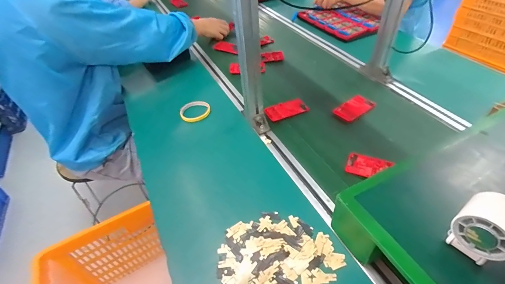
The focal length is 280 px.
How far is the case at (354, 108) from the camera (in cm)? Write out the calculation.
Edges: (332, 112), (375, 103)
True size ≈ 12.4 cm
Size in the image = √((375 - 332)² + (112 - 103)²) = 44 px
Distance = focal length × true size / size in the image = 280 × 12.4 / 44 = 78.9 cm
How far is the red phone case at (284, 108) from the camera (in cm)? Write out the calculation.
Edges: (266, 116), (304, 103)
True size ≈ 11.6 cm
Size in the image = √((304 - 266)² + (116 - 103)²) = 40 px
Distance = focal length × true size / size in the image = 280 × 11.6 / 40 = 81.2 cm
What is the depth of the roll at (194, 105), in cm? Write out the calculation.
Edges: (179, 115), (210, 108)
True size ≈ 9.6 cm
Size in the image = √((210 - 179)² + (115 - 108)²) = 32 px
Distance = focal length × true size / size in the image = 280 × 9.6 / 32 = 84.0 cm
